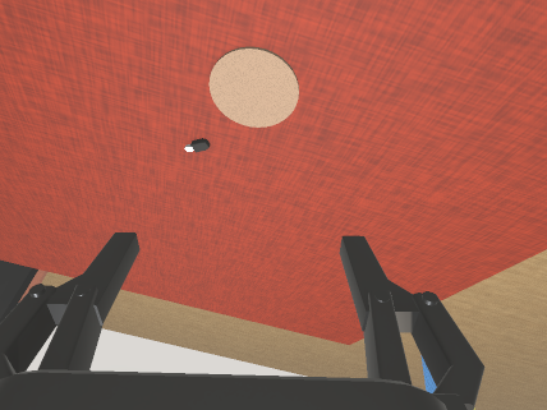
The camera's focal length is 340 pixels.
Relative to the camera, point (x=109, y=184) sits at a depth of 55cm.
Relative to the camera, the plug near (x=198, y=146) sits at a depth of 43cm.
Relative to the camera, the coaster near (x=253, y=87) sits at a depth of 36cm.
